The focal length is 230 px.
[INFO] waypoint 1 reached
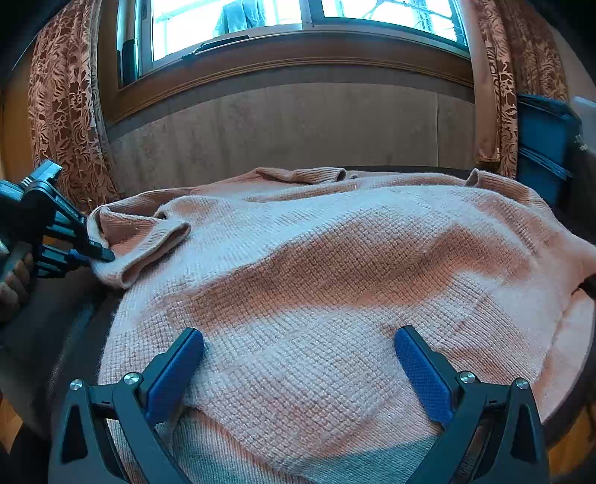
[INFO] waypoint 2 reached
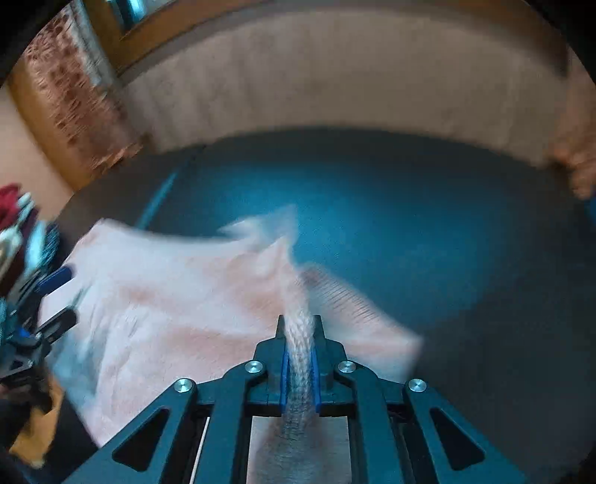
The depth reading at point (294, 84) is 431 millimetres.
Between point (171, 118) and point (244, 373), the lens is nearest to point (244, 373).
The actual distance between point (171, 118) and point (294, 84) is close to 423 millimetres.
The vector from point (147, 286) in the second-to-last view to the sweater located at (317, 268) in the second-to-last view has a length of 122 millimetres.
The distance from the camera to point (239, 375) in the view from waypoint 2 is 65 millimetres.
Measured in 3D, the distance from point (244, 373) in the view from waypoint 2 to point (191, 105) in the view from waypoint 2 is 739 millimetres.
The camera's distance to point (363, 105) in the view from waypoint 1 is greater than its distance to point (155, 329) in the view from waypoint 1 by 411 millimetres.
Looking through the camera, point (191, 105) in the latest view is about 519 millimetres away.
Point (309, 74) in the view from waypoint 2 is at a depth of 399 millimetres.
